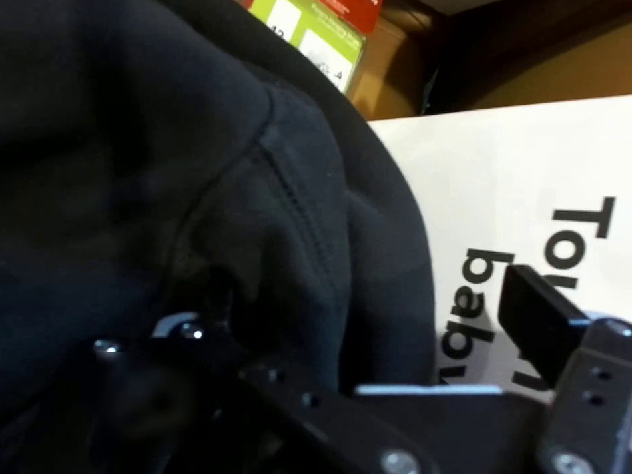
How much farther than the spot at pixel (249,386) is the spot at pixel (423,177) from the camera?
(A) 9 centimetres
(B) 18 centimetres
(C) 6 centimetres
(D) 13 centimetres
(B)
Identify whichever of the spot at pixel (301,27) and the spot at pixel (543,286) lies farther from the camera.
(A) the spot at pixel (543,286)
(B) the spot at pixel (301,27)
(B)
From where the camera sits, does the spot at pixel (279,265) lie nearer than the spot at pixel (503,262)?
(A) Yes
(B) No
(A)
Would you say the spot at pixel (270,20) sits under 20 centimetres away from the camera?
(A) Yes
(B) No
(B)
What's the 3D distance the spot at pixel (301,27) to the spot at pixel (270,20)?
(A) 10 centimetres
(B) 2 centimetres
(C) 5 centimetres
(B)
